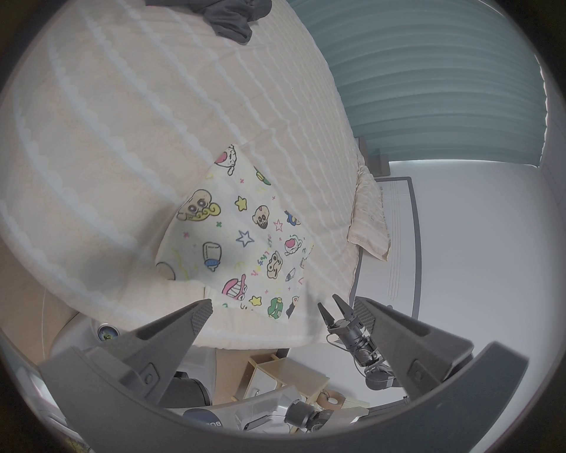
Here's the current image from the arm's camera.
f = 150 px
- camera-to-point [323, 194] distance: 515 millimetres.
- point [321, 201] depth from viewpoint: 500 millimetres.
- point [385, 190] depth value: 1243 millimetres.
- farther item, point [252, 223] vs point [263, 325]: Point [263, 325].
- point [418, 285] or point [274, 100] farther away: Point [418, 285].
- true distance point [252, 223] to point [418, 285]: 1087 millimetres.
